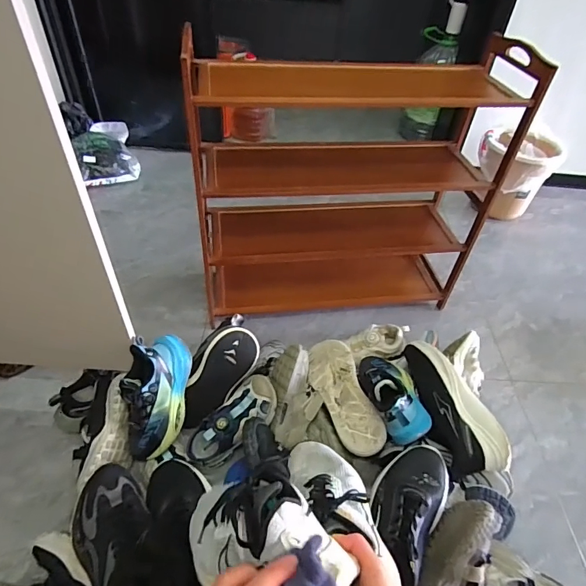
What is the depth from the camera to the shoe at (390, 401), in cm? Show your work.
Opposite edges: (370, 355), (417, 440)
Real span across the line of sight: about 20.3 cm
Span in the image = sqrt((417 - 370)^2 + (440 - 355)^2) = 97 px
Focal length: about 410 px
Distance = focal length * real span / span in the image = 410 * 20.3 / 97 = 85.8 cm
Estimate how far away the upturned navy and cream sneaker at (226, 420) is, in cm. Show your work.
Opposite edges: (193, 463), (273, 386)
Real span across the line of sight: about 22.3 cm
Span in the image = sqrt((273 - 193)^2 + (463 - 386)^2) = 111 px
Distance = focal length * real span / span in the image = 410 * 22.3 / 111 = 82.4 cm
